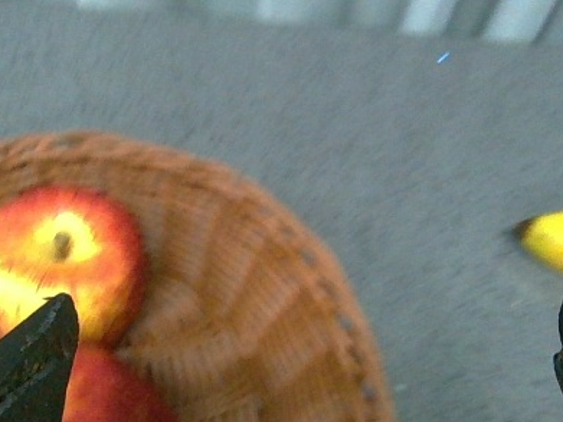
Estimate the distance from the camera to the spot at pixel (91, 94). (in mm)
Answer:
Along the camera's viewing axis, the spot at pixel (91, 94) is 375 mm out.
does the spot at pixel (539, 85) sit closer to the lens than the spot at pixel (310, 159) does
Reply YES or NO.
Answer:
NO
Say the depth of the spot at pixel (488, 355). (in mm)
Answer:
Measured from the camera, the spot at pixel (488, 355) is 304 mm away.
